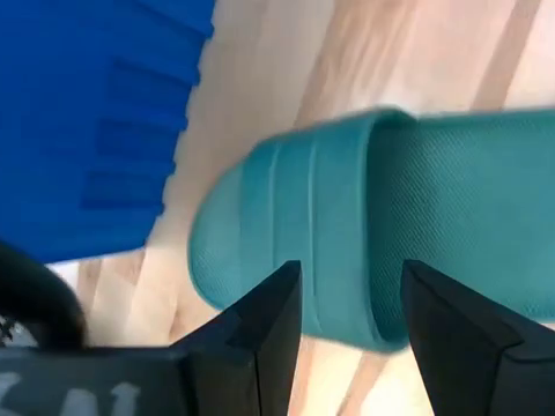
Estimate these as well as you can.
The green slide is located 8.4 cm from the end effector's fingertips.
